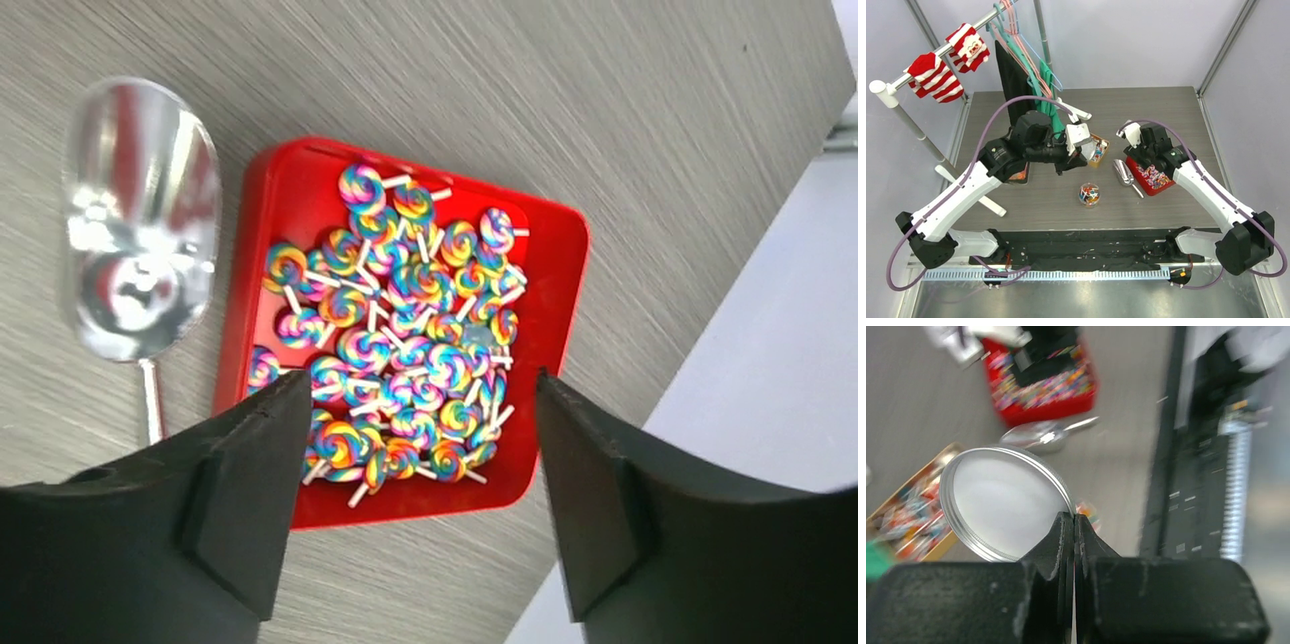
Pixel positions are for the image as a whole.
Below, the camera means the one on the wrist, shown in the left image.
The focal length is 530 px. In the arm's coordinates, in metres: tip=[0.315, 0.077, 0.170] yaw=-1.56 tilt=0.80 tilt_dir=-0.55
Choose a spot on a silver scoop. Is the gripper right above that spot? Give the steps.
Silver scoop: at (138, 255)
Spot straight below the gripper: (292, 301)
Gap right in the image: about -0.068 m
Gap up in the image: about 0.029 m
Image right, in the arm's axes = (cos(yaw), sin(yaw)) = (cos(-1.56), sin(-1.56)) = (0.011, -1.000)
Image up, in the arm's axes = (-sin(yaw), cos(yaw)) = (1.000, 0.011)
Move = gap right * image right + gap up * image up = -0.068 * (0.011, -1.000) + 0.029 * (1.000, 0.011) = (0.028, 0.068) m
Target = tip + move = (0.315, 0.077) + (0.028, 0.068) = (0.343, 0.145) m
Length of the move = sqrt(0.028^2 + 0.068^2) = 0.074 m
Lined up (within 0.02 m)? 0.074 >= 0.02, so no
